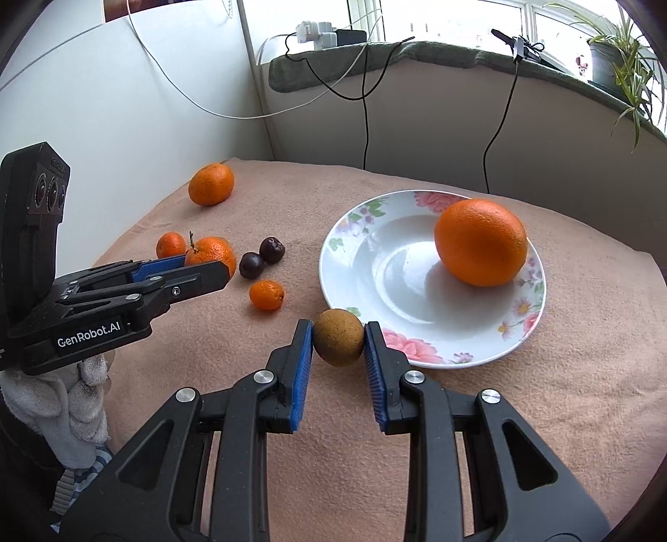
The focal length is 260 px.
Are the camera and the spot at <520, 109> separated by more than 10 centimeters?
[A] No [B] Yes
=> B
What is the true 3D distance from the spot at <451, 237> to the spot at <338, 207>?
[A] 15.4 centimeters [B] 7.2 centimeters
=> A
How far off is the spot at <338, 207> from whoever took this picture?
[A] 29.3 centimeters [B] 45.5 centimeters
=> A
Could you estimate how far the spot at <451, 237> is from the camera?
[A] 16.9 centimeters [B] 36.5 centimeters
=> A
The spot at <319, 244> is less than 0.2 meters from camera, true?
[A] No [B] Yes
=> A
